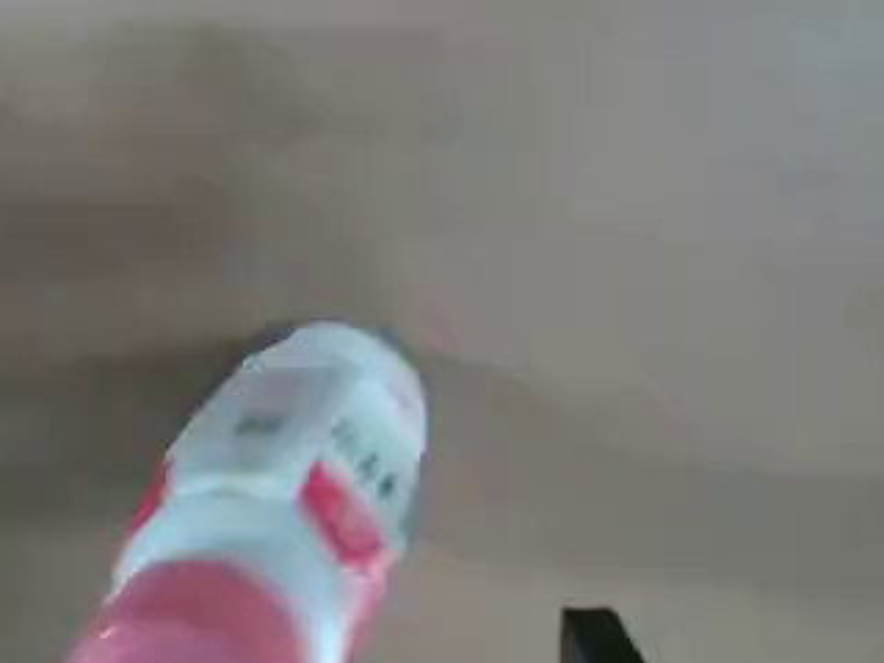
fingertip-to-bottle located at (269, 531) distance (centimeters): 4.2
